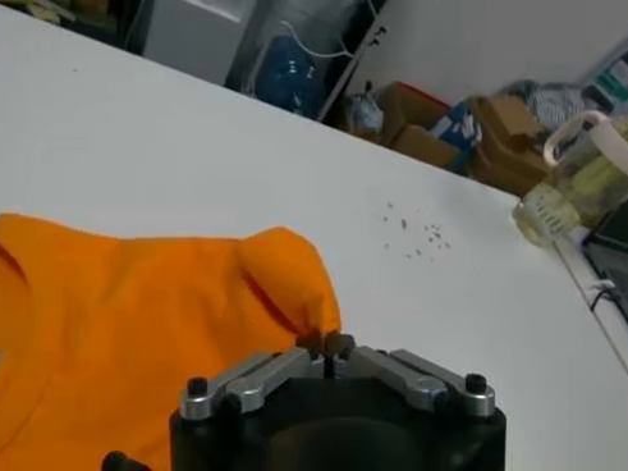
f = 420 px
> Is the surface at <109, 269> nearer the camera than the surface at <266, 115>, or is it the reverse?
the surface at <109, 269>
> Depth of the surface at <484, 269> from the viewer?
roughly 56.4 centimeters
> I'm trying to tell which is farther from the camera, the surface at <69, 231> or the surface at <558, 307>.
the surface at <558, 307>
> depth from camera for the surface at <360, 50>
roughly 156.5 centimeters
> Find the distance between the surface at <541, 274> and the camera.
roughly 63.5 centimeters
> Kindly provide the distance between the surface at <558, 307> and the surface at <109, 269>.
roughly 58.2 centimeters
